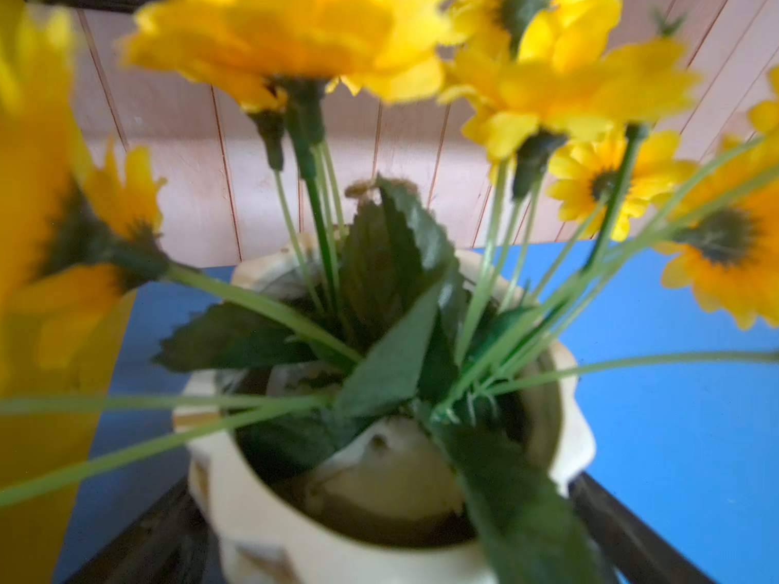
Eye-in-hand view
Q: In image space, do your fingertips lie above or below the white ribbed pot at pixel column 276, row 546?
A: above
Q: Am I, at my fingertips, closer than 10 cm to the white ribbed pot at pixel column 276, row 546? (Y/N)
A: Y
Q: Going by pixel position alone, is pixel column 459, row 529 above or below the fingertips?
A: below
